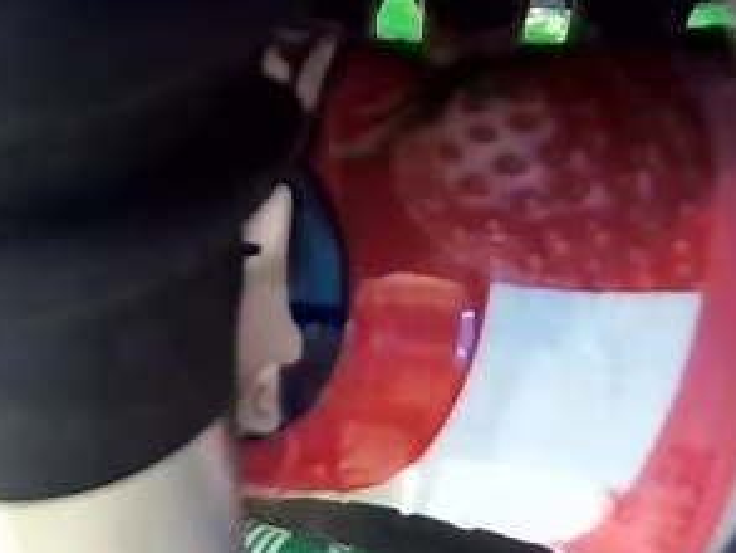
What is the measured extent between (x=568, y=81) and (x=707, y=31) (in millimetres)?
19

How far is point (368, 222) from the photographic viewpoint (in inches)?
3.37

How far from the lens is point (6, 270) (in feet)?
0.169

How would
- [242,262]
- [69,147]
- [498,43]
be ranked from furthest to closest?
[498,43]
[242,262]
[69,147]

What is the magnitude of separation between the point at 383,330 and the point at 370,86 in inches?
1.14

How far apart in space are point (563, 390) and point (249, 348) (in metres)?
0.035

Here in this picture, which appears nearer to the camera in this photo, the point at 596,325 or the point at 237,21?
the point at 237,21

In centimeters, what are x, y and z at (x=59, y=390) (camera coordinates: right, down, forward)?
(-2.5, 0.9, 5.9)

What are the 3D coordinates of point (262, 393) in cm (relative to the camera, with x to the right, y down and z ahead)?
(-1.2, 1.3, 8.6)

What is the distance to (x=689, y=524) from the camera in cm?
8.8

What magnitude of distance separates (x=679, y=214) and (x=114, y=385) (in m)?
0.061

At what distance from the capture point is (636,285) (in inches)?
3.31

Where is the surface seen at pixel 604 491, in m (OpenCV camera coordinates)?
(0.027, 0.025, 0.088)

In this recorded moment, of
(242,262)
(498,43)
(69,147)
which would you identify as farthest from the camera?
(498,43)

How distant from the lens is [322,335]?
3.33 inches

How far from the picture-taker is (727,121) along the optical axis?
8.5 cm

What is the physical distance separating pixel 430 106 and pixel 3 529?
0.063m

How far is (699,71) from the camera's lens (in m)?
0.088

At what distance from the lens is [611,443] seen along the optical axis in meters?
0.086

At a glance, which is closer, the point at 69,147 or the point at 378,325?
the point at 69,147

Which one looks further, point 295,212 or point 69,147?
point 295,212

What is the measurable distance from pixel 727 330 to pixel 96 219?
0.066 meters

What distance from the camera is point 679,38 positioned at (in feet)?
0.300
